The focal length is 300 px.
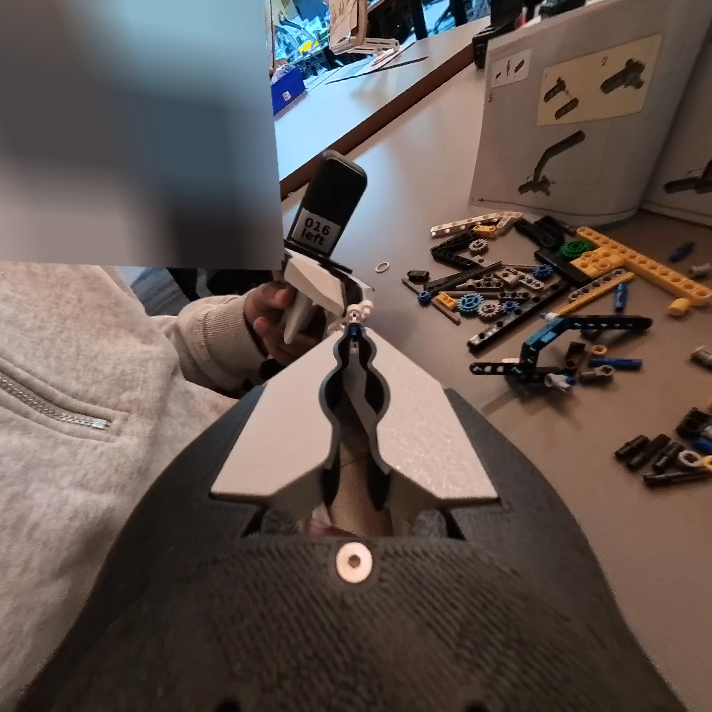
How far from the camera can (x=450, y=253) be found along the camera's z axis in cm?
30.1

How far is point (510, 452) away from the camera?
7.4 cm

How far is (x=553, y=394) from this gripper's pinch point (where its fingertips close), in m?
0.134

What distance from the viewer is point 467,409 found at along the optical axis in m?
0.086

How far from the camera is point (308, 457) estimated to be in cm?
7.2

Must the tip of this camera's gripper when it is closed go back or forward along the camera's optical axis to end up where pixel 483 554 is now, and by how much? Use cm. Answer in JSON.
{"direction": "back", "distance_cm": 10.2}

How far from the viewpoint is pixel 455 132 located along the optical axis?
48.5cm

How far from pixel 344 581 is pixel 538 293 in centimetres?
25.3

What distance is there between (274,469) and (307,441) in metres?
0.011

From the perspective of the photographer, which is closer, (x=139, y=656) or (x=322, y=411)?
(x=139, y=656)

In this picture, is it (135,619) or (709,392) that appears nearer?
(135,619)

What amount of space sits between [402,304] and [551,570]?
0.264 m

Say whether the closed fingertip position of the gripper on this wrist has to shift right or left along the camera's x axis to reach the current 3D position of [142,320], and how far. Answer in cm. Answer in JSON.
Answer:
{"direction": "left", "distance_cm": 17.2}

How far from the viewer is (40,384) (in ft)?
0.477

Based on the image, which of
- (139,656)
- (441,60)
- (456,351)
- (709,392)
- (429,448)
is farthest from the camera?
(441,60)

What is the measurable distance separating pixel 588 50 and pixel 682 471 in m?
0.264

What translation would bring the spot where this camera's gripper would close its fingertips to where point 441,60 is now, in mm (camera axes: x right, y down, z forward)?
(198, -670, 538)

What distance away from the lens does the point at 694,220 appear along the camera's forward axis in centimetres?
21.1

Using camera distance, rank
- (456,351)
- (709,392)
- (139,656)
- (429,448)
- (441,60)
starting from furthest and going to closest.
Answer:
(441,60)
(456,351)
(709,392)
(429,448)
(139,656)

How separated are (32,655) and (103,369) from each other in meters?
0.130

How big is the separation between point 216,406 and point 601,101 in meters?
0.359

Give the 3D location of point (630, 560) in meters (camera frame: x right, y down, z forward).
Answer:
(0.122, 0.090, 0.132)

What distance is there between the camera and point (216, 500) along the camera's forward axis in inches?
2.50

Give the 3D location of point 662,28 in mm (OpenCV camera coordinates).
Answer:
(175, -187, 171)

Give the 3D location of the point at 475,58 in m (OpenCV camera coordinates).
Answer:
(0.246, -0.610, 0.612)

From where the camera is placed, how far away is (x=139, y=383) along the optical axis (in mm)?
194

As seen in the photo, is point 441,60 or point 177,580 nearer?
point 177,580
